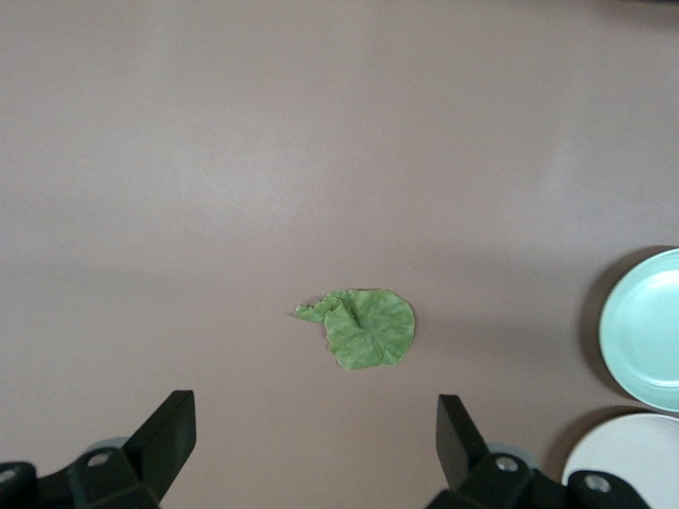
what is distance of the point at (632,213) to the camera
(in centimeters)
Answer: Around 50 centimeters
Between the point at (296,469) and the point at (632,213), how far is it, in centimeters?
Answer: Around 54 centimeters
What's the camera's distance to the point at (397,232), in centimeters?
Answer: Around 51 centimeters
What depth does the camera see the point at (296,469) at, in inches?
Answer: Around 22 inches
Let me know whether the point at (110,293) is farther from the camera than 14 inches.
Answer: Yes
